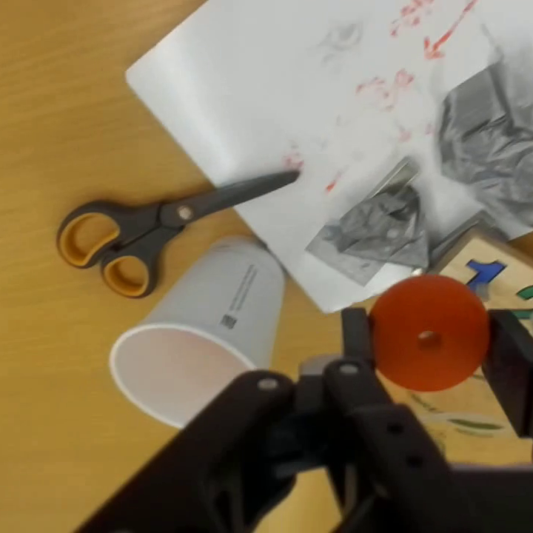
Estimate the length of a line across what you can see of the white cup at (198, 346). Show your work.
True span ≈ 12.3 cm
Edge pixels: (137, 406), (281, 266)
Apparent span = √((281 - 137)² + (406 - 266)²) = 201 px
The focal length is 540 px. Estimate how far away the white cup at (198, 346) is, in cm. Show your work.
Depth = focal length × true span / apparent span = 540 × 12.3 / 201 = 33.0 cm
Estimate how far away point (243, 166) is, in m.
0.330
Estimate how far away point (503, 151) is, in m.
0.285
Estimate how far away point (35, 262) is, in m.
0.419
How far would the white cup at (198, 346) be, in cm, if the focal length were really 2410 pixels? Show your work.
Depth = focal length × true span / apparent span = 2410 × 12.3 / 201 = 147.5 cm
